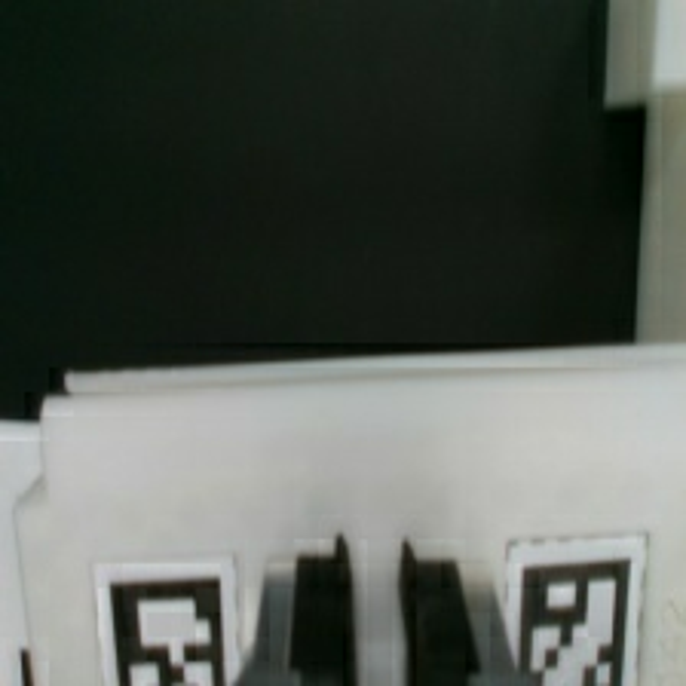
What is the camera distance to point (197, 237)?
0.161m

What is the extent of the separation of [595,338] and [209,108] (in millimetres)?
127

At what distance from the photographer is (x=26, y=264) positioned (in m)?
0.170

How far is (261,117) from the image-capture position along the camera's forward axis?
15.4 cm

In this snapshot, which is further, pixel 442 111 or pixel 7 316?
pixel 7 316

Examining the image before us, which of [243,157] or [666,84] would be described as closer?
[666,84]

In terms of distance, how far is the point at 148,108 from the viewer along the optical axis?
15.9cm

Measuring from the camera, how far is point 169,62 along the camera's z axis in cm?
15.6

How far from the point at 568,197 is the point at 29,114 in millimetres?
176

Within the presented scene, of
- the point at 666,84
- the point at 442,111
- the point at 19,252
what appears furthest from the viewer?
the point at 19,252

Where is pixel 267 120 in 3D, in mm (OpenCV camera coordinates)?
(-25, -39, 154)

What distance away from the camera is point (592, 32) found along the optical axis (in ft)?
0.458

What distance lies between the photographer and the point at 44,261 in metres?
0.169

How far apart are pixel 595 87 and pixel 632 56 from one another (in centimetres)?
1.9

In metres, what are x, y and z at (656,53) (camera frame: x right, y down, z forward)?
(0.071, -0.036, 0.110)

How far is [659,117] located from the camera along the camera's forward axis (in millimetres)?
134

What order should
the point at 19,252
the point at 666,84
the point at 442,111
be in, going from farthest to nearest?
1. the point at 19,252
2. the point at 442,111
3. the point at 666,84

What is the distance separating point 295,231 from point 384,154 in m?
0.032

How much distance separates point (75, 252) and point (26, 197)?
0.020m

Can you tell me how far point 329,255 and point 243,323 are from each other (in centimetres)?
3.2

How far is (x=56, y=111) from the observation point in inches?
6.40

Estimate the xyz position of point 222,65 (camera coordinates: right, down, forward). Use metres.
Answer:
(-0.040, -0.049, 0.154)
